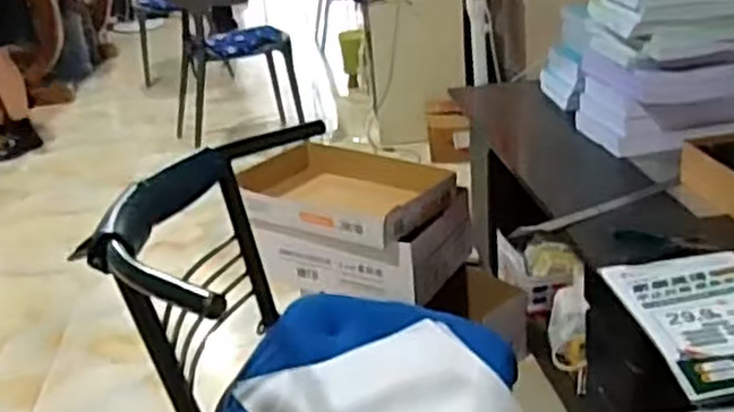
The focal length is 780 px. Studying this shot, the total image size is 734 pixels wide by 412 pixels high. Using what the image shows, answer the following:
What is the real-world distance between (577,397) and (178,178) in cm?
95.9

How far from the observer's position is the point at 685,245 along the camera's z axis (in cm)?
121.5

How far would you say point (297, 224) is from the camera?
1.791 m

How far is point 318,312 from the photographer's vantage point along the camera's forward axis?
1.205 metres

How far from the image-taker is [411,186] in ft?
6.222

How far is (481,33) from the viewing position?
2.248 meters

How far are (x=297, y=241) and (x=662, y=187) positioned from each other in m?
0.838

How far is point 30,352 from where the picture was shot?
2125 millimetres

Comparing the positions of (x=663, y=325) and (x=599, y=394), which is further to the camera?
(x=599, y=394)

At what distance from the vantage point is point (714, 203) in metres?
1.333

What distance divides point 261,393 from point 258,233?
0.940m

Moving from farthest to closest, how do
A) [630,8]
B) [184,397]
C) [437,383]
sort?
1. [630,8]
2. [437,383]
3. [184,397]

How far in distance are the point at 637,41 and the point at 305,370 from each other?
0.949m

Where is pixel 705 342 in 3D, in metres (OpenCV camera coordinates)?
(0.428, 0.173, 0.976)

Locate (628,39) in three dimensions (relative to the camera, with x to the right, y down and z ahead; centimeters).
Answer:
(51.5, -33.0, 150.8)

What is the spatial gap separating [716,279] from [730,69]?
2.162 ft

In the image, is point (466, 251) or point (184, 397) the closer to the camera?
point (184, 397)

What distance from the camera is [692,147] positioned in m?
1.391

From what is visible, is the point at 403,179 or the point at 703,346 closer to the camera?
the point at 703,346

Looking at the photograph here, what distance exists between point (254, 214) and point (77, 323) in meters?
0.817

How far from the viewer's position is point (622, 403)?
1.323m

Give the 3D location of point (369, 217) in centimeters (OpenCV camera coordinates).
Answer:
(0.7, 2.5, 165.6)

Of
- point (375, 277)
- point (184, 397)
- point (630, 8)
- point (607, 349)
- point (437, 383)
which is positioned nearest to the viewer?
point (184, 397)
